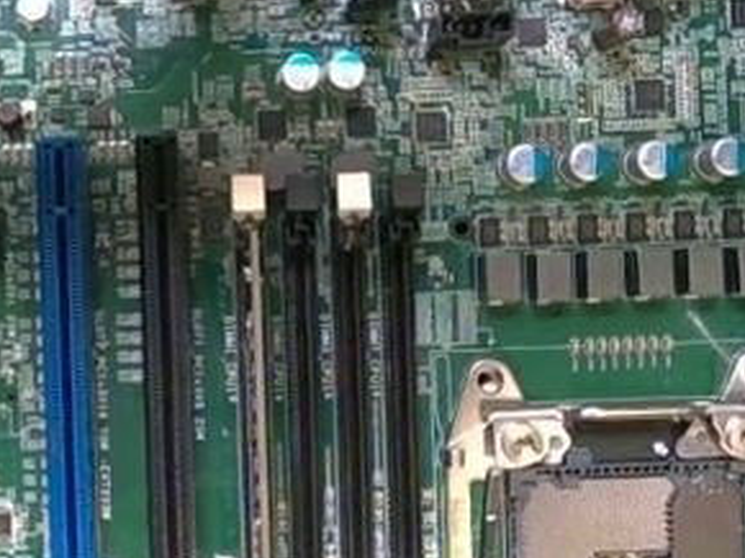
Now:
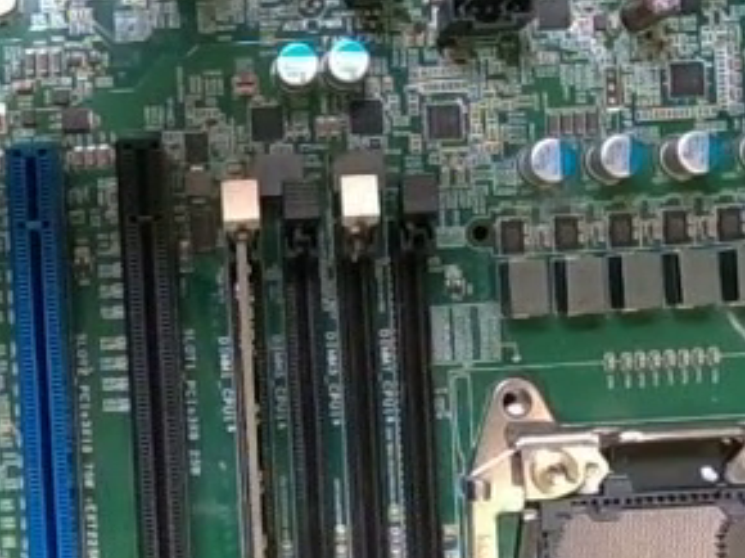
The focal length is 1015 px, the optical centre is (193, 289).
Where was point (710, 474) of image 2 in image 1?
[661, 449]
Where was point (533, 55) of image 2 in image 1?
[512, 69]
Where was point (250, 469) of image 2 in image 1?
[250, 435]
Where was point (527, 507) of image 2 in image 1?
[497, 475]
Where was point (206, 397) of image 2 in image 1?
[212, 370]
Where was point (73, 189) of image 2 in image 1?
[95, 179]
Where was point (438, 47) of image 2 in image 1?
[427, 60]
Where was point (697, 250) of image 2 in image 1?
[654, 248]
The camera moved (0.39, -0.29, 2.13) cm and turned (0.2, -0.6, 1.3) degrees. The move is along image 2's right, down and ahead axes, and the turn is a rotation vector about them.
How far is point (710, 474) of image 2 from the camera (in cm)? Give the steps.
Same point in image 1: (661, 449)
Lens distortion: small
Without the rotation = (661, 449) rotated by (-0.2, 0.6, -1.3) degrees = (678, 443)
Disparity in x = 678 - 710 = -32 px
Pixels from centre = 678 - 193 = 485 px
Depth = (focal length * move right - pixels from centre * move ahead) / disparity = (1015 * 0.39 - 485 * 2.13) / (-32) = (395.85 - 1033.05) / (-32) = -637.2 / (-32) = 19.9 cm
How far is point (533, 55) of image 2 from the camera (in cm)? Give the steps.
Same point in image 1: (512, 69)
Lens distortion: small
Without the rotation = (512, 69) rotated by (-0.2, 0.6, -1.3) degrees = (518, 65)
Disparity in x = 518 - 533 = -15 px
Pixels from centre = 518 - 193 = 325 px
Depth = (focal length * move right - pixels from centre * move ahead) / disparity = (1015 * 0.39 - 325 * 2.13) / (-15) = (395.85 - 692.25) / (-15) = -296.4 / (-15) = 19.8 cm
